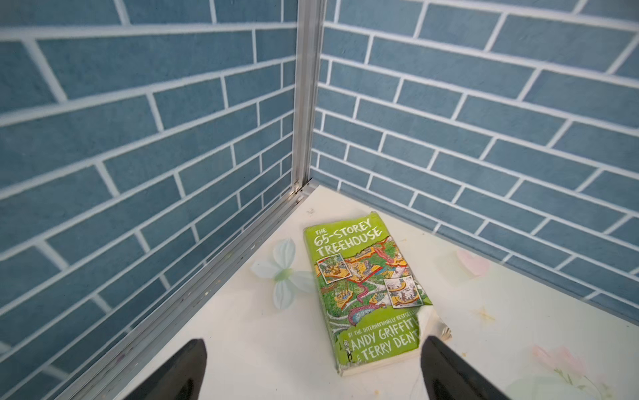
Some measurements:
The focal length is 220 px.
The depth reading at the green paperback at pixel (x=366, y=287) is 11.4 inches.
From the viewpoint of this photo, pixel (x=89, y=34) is 6.5 inches away.
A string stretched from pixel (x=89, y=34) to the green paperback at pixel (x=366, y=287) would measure 13.4 inches.
